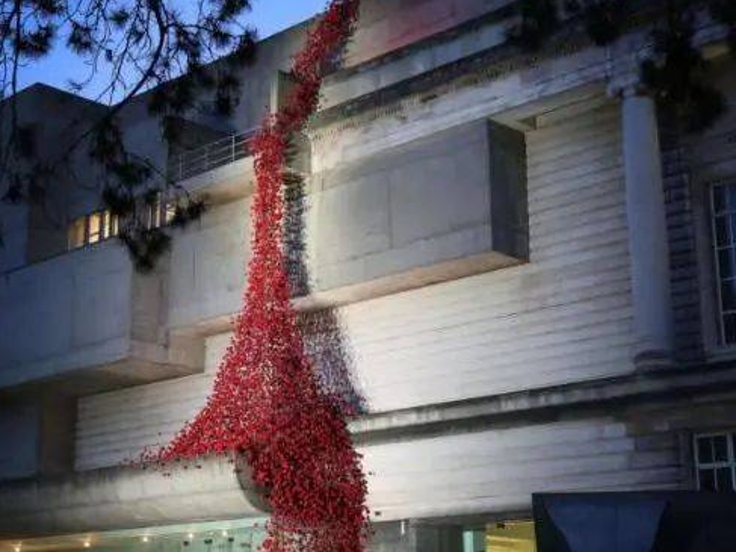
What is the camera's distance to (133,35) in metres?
11.2

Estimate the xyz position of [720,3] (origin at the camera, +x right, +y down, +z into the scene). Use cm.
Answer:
(292, -226, 1042)

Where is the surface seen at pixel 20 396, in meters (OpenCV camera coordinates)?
(-9.17, 3.19, 32.64)

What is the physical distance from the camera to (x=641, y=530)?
38.0ft

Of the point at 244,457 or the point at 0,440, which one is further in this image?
the point at 0,440

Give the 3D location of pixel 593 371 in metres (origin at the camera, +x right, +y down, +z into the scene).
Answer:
(4.04, 1.71, 22.42)

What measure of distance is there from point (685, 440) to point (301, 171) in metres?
10.1

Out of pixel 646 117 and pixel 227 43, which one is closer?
pixel 227 43

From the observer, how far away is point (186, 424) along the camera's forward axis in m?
29.0

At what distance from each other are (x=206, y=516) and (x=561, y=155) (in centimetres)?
1050

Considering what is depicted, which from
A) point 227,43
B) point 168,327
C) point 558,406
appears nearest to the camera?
point 227,43

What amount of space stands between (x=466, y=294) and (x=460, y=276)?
38 cm

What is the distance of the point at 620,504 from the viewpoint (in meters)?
11.7

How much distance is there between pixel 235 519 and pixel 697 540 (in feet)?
52.6

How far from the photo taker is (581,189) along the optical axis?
2359 centimetres

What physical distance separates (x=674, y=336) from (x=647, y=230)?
1878 millimetres

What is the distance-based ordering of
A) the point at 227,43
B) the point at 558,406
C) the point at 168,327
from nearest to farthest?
the point at 227,43, the point at 558,406, the point at 168,327

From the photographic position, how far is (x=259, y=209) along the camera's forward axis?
26.7 meters

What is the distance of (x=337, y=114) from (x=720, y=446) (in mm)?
10414

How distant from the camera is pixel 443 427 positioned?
23.5 metres

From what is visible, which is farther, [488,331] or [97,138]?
[488,331]

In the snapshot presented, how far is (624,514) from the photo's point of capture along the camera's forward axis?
38.3 ft

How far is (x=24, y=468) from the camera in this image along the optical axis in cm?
3211
